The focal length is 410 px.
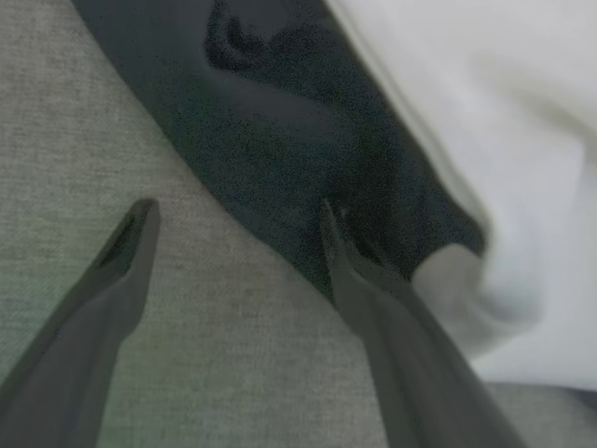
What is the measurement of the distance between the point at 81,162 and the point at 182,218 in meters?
0.029

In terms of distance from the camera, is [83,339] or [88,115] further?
[88,115]

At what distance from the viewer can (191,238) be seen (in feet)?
0.342

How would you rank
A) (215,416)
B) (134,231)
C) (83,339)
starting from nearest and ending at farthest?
(83,339), (134,231), (215,416)

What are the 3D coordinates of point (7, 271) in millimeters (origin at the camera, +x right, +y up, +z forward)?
(-71, -12, 91)

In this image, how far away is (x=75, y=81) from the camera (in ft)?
0.306

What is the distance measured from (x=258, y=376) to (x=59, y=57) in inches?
3.88

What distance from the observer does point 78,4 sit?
91 mm

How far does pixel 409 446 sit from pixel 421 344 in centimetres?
1.6

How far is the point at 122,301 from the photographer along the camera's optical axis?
0.077 meters

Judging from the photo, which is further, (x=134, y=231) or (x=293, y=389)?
(x=293, y=389)

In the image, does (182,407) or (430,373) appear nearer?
(430,373)

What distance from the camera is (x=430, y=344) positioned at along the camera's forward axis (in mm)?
75

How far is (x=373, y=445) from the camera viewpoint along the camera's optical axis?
4.93 inches

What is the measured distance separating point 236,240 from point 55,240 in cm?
4.6

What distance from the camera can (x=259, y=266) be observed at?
0.110 metres

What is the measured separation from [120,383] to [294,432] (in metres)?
0.049

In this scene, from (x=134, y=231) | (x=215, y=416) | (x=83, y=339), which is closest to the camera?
(x=83, y=339)

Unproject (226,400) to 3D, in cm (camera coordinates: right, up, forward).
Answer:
(-1.9, -4.6, 11.1)

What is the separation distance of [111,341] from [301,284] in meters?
0.054

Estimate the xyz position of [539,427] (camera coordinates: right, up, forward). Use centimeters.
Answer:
(7.3, -6.2, 14.3)

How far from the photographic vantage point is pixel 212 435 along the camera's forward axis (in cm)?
11.1

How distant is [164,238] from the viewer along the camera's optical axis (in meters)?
0.102
